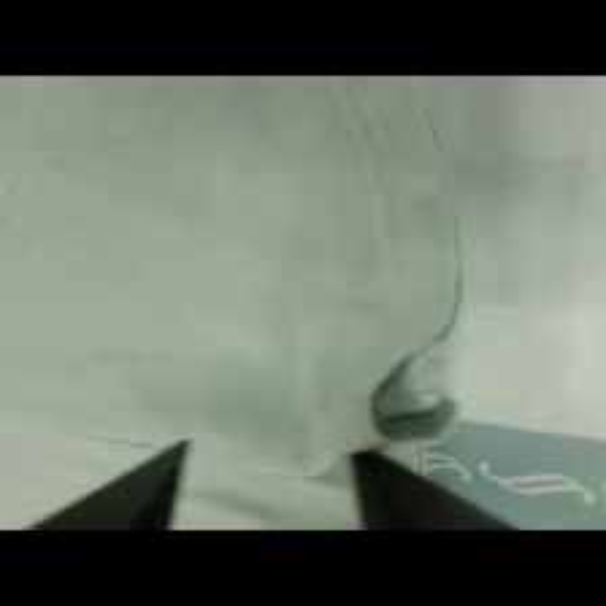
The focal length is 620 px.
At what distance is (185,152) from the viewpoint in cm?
19.2

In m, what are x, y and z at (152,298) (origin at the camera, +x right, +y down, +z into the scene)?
(-0.039, -0.014, 0.221)

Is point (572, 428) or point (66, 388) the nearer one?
point (572, 428)

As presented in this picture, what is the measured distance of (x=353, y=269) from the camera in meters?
0.179

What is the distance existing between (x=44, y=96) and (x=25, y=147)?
0.074 ft

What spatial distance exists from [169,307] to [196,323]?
0.039 feet

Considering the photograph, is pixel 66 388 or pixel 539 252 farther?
pixel 66 388

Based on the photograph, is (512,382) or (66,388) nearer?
(512,382)

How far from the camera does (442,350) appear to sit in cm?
17.9

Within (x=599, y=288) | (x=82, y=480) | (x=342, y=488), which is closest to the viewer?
(x=599, y=288)

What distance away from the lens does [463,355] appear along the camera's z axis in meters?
0.180

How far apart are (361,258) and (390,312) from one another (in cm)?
1.8

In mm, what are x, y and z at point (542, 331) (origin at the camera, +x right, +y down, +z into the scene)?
(76, -2, 170)

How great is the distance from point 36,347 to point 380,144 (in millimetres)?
177

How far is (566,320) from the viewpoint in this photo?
166 mm

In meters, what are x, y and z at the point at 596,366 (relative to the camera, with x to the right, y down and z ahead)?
(0.089, 0.008, 0.167)

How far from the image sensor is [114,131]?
0.203 m

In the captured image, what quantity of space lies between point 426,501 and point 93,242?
0.484ft

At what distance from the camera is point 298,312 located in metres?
0.194

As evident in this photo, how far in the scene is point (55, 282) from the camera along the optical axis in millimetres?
245

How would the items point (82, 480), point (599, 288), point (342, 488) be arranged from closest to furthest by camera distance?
point (599, 288) → point (342, 488) → point (82, 480)

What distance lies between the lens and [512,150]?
0.154 metres

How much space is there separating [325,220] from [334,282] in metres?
0.019
